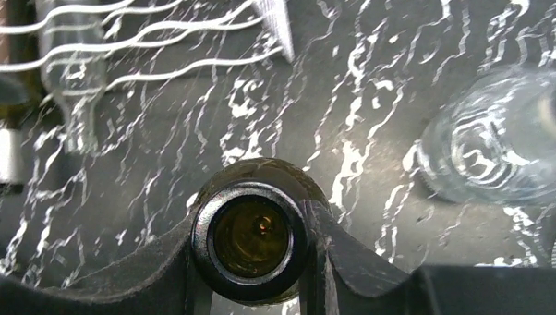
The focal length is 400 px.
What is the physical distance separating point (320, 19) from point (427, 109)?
0.475 feet

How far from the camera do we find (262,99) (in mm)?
430

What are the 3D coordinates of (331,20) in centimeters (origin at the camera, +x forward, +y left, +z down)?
(42.2, -5.6, -14.4)

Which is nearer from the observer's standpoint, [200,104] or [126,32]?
[200,104]

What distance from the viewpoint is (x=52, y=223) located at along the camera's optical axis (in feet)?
1.546

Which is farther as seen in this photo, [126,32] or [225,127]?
[126,32]

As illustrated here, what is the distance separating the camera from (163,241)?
10.0cm

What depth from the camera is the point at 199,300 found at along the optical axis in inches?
4.40

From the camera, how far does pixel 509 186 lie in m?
0.240

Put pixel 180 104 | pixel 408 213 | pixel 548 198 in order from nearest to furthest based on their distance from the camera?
pixel 548 198 < pixel 408 213 < pixel 180 104

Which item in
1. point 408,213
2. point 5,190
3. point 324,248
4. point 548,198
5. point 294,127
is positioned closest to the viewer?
point 324,248

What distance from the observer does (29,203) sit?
1.577ft

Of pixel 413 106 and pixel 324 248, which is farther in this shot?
pixel 413 106

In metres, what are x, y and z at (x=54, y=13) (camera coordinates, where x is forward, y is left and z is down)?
(0.427, 0.239, -0.154)

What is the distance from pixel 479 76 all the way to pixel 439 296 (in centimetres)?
40.3

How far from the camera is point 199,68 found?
17.67 inches

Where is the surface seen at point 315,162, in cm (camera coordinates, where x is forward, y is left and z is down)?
(41.1, -3.8, 0.5)

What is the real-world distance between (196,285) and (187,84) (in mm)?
372

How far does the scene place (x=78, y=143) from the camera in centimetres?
42.8

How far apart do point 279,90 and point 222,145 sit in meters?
0.085

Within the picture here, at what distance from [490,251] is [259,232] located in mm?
336

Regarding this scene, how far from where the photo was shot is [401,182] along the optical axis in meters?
0.390

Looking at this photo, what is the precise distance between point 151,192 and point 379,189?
9.73 inches
